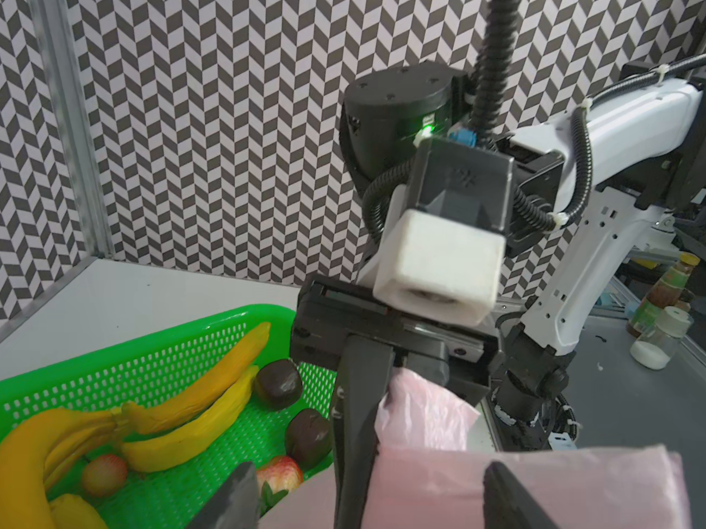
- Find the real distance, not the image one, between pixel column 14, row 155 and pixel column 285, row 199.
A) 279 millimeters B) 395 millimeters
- B
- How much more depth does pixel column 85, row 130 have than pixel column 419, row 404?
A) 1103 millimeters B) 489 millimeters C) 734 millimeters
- B
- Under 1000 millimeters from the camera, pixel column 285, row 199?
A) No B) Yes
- B
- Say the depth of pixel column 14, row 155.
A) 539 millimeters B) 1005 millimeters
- A
